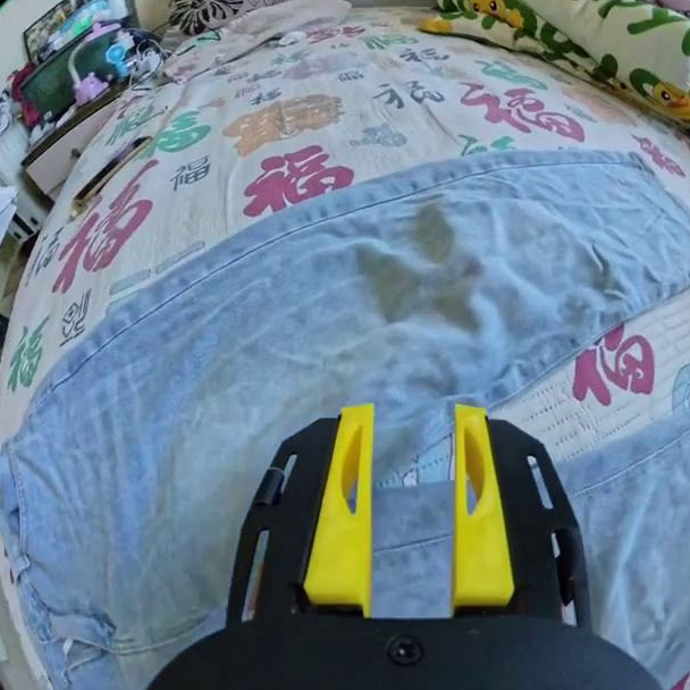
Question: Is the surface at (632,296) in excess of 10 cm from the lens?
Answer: yes

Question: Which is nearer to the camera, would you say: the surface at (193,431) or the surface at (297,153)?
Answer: The surface at (193,431), it seems.

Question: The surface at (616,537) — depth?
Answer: Looks like 15.2 cm.

